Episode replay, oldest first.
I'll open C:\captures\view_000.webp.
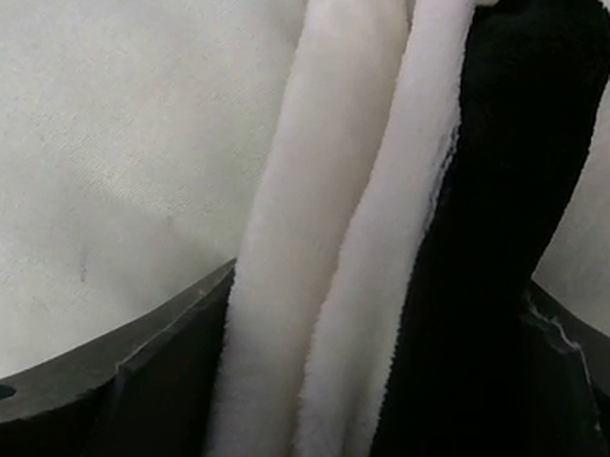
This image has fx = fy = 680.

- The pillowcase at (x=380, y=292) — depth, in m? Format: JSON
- {"answer_m": 0.128}
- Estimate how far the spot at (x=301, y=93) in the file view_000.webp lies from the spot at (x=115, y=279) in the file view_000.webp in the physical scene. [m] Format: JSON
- {"answer_m": 0.060}
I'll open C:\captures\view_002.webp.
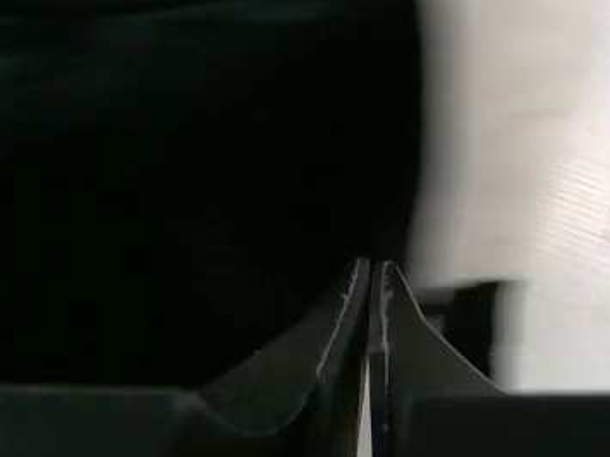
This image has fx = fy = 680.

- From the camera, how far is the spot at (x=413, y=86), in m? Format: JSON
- {"answer_m": 0.270}
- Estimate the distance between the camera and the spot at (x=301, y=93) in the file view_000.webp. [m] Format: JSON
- {"answer_m": 0.145}
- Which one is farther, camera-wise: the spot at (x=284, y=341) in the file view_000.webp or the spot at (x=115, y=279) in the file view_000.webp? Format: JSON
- {"answer": "spot at (x=115, y=279) in the file view_000.webp"}
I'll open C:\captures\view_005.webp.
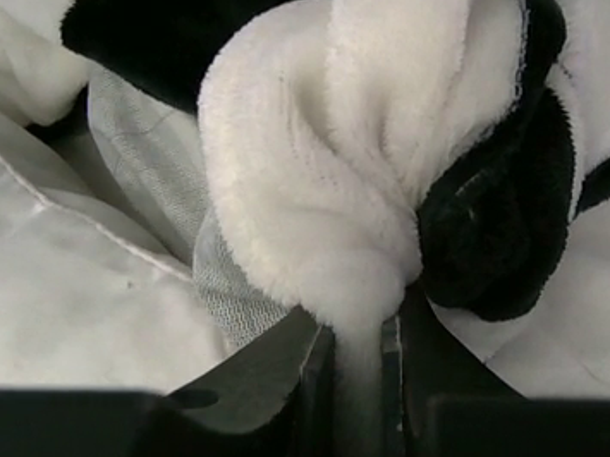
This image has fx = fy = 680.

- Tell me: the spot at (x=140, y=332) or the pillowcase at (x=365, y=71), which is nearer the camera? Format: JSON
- {"answer": "pillowcase at (x=365, y=71)"}
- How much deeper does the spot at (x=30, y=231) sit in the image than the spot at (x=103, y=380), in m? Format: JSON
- {"answer_m": 0.038}
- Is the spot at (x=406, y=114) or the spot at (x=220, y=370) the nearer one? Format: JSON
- {"answer": "spot at (x=220, y=370)"}
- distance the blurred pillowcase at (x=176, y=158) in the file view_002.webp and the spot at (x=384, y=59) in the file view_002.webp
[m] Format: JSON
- {"answer_m": 0.092}
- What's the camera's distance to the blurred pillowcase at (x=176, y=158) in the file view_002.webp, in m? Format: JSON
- {"answer_m": 0.275}
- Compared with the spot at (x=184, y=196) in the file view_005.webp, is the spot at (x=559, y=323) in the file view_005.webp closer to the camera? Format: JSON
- {"answer": true}
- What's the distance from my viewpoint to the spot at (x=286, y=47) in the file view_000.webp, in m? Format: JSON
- {"answer_m": 0.167}
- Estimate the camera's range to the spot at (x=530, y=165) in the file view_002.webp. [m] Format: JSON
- {"answer_m": 0.268}
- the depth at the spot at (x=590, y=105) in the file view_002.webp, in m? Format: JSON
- {"answer_m": 0.262}
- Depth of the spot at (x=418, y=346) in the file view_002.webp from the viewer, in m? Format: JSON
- {"answer_m": 0.094}
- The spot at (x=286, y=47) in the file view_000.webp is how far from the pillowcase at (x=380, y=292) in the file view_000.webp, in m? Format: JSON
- {"answer_m": 0.072}
